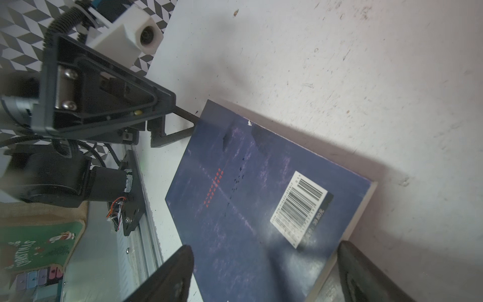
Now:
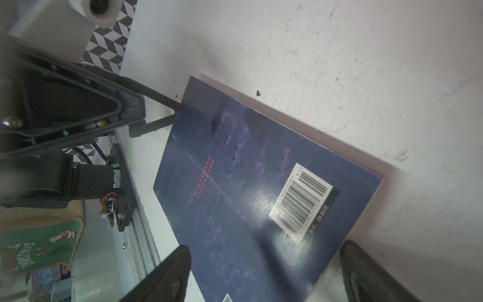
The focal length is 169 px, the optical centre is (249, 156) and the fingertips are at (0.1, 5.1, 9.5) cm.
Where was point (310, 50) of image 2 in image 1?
[324, 85]
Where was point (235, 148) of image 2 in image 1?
[242, 160]
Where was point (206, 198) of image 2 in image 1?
[214, 207]
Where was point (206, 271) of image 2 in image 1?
[209, 278]
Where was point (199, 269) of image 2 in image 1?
[202, 276]
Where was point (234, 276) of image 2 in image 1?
[235, 282]
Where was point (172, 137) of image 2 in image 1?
[188, 151]
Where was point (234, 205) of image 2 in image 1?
[239, 212]
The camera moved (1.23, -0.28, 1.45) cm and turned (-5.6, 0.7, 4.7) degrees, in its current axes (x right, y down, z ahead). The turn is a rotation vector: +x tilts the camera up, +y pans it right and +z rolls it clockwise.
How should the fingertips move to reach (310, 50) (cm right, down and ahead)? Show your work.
In image 1: (324, 85)
Lens distortion: small
Without the rotation = (324, 85) rotated by (5.6, -0.7, -4.7) degrees = (318, 59)
Shift in y = 59 − 50 = 9 px, too small to triangulate
Depth ≈ 11.9 cm
Right of the camera ≈ 4.2 cm
Down from the camera ≈ -7.0 cm
From the fingertips = (right, down, depth) − fingertips = (4.2, -7.0, 11.9) − (0.1, 5.1, 9.5) = (4.1, -12.1, 2.4) cm
Between the fingers? no
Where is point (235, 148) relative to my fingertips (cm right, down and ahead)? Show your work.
In image 1: (242, 160)
Lens distortion: small
Without the rotation = (242, 160) rotated by (5.6, -0.7, -4.7) degrees = (240, 144)
Shift in x = 240 − 235 = 5 px, too small to triangulate
Depth ≈ 13.9 cm
Right of the camera = (x − centre x) × depth ÷ focal length = (235 − 249) × 13.9 ÷ 169 = -1.2 cm
Down from the camera = (y − centre y) × depth ÷ focal length = (148 − 156) × 13.9 ÷ 169 = -0.7 cm
From the fingertips = (right, down, depth) − fingertips = (-1.2, -0.7, 13.9) − (0.1, 5.1, 9.5) = (-1.3, -5.8, 4.4) cm
Between the fingers? no
